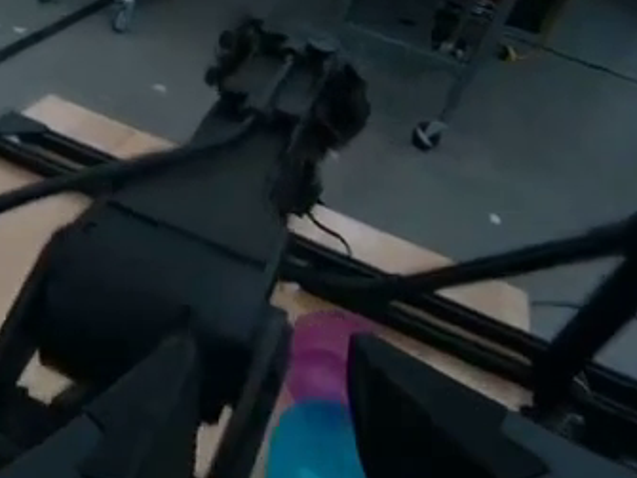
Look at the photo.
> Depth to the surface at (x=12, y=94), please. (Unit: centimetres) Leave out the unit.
218.8
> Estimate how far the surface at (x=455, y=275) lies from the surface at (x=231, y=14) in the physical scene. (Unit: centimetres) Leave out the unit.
311.4
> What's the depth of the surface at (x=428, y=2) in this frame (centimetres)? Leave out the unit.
367.6
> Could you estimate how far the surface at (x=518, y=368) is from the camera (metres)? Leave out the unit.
0.747
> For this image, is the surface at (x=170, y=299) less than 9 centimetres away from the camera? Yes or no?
No.
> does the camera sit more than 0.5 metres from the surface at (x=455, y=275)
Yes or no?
Yes.
